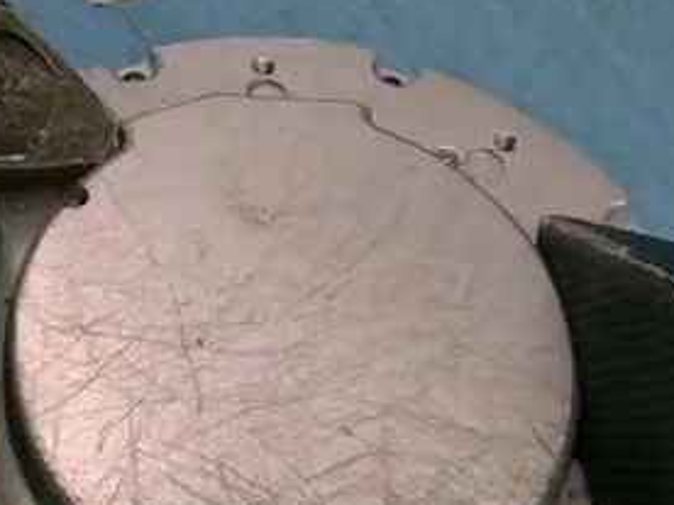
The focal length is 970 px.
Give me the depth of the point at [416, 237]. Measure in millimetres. 102 mm
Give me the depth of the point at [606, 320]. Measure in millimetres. 95 mm
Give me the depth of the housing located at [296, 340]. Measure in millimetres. 92 mm
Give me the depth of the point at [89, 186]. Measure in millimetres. 98 mm
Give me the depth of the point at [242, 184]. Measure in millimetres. 102 mm
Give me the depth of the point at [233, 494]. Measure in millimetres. 82 mm
